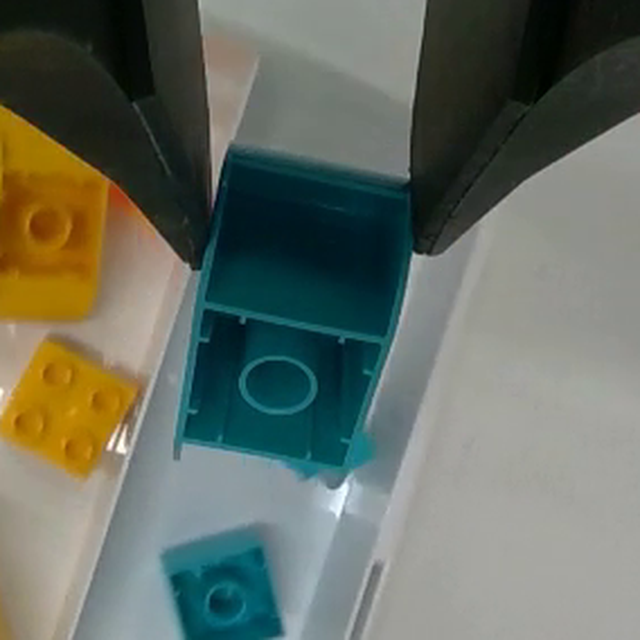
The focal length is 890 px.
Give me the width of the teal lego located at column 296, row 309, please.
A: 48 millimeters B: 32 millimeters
B
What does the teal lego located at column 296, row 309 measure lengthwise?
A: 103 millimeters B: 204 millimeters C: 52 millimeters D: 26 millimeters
C
